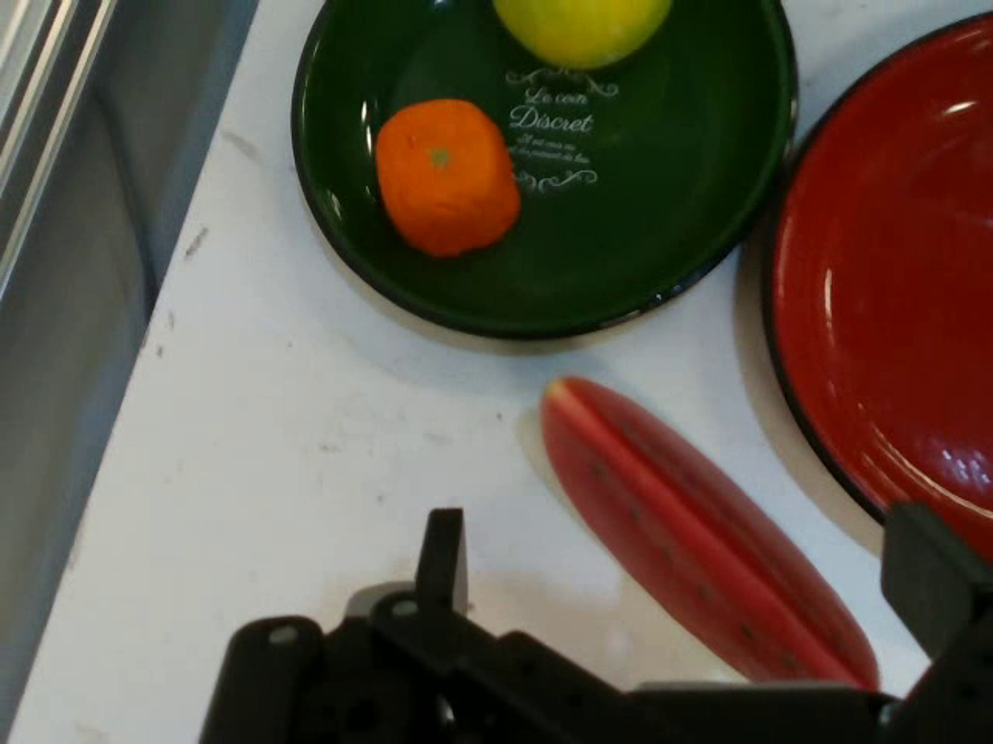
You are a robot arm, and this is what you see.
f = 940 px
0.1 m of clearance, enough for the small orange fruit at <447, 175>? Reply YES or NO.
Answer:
YES
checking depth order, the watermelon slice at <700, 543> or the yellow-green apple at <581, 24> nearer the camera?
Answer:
the watermelon slice
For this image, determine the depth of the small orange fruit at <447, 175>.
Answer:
39.4 cm
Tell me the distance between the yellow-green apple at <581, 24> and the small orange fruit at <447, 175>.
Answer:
8.4 cm
